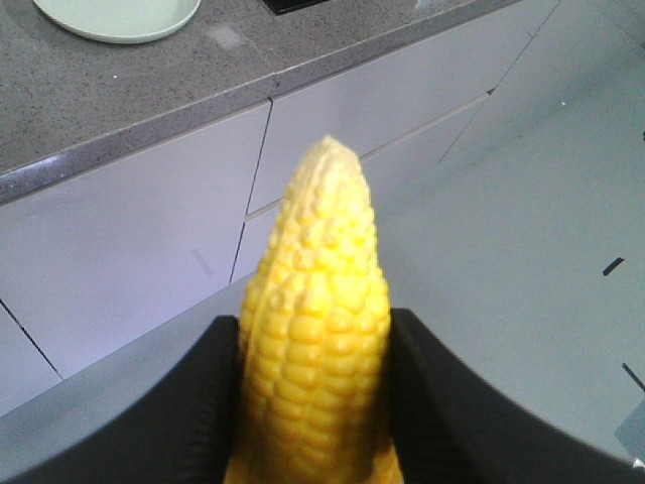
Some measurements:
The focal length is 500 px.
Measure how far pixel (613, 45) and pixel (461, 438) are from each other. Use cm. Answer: approx 211.5 cm
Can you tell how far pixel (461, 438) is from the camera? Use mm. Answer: 71 mm from the camera.
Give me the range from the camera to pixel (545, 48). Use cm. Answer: Maybe 129.3 cm.
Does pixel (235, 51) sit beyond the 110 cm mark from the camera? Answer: No
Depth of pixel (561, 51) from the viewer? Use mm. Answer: The depth is 1409 mm.
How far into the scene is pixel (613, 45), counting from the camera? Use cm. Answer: It's roughly 179.4 cm from the lens.
